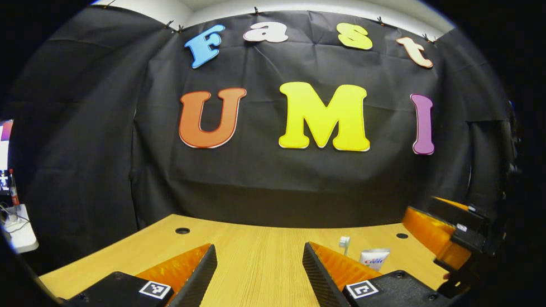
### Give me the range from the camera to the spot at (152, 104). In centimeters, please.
61.7

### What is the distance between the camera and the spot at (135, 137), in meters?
0.603

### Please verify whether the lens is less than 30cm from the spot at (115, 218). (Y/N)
N

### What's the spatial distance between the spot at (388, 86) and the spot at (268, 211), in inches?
31.3

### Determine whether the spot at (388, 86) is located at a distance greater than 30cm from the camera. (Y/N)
Y

